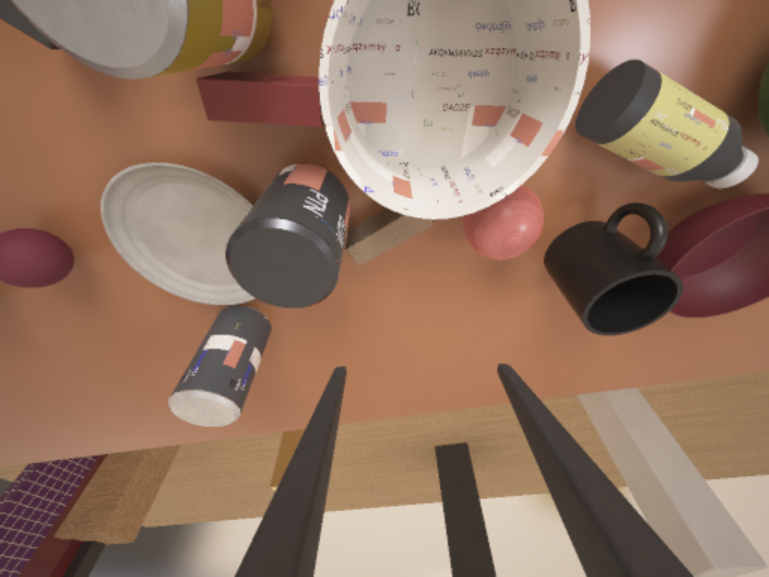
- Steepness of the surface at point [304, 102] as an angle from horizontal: 0°
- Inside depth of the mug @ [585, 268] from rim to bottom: 8.3 cm
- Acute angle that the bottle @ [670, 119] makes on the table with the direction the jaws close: 23°
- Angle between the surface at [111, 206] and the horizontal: 32°
